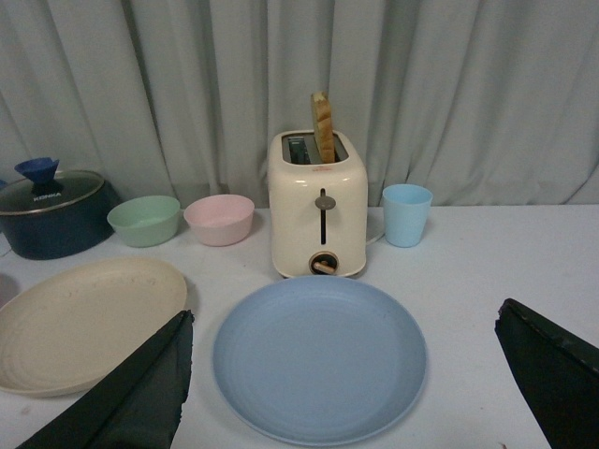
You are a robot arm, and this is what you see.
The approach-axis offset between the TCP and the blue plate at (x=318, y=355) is 210 millimetres.
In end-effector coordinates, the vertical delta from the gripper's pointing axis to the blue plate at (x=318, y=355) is 257 millimetres down.
